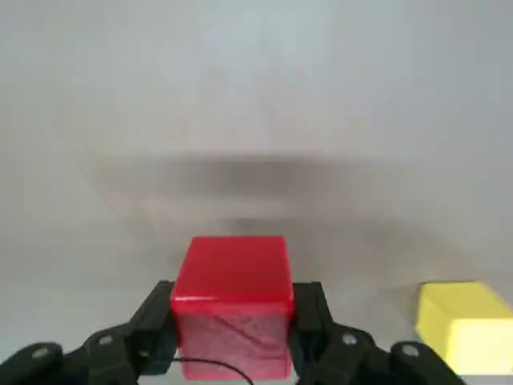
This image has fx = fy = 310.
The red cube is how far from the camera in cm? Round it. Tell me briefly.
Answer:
Somewhere near 11 cm.
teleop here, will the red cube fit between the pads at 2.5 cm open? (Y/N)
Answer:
N.
